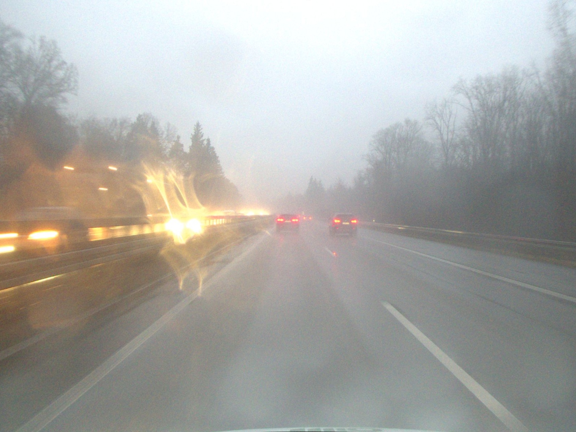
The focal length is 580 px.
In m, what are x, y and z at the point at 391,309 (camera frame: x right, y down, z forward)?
(1.70, 1.47, 9.52)

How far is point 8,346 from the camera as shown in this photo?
20.0 feet

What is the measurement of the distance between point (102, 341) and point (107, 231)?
548 cm

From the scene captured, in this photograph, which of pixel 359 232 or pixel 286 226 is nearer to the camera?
pixel 359 232

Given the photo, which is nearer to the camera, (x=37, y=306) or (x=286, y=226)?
(x=37, y=306)

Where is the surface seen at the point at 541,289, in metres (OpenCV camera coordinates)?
(5.64, 1.56, 12.75)

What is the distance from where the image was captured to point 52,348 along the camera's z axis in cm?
659

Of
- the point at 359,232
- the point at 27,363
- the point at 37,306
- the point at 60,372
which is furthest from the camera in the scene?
the point at 359,232

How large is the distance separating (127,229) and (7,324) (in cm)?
742

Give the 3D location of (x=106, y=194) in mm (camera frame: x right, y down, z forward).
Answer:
(-10707, -1218, 34721)

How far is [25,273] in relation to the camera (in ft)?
25.5

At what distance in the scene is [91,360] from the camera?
6.07 metres

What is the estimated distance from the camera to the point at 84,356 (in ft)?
21.0

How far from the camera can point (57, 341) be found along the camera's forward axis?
7054mm

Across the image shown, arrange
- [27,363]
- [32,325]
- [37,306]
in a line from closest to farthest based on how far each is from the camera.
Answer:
[27,363] < [32,325] < [37,306]

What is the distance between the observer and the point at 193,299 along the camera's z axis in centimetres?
1043

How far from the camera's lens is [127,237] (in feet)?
47.0

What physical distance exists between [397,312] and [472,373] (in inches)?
140

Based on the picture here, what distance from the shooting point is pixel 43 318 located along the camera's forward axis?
7333mm

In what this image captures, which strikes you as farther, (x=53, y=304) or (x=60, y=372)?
(x=53, y=304)

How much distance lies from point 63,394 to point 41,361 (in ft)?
4.31

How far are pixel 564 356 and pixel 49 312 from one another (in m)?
6.39

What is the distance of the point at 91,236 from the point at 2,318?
15.4 feet
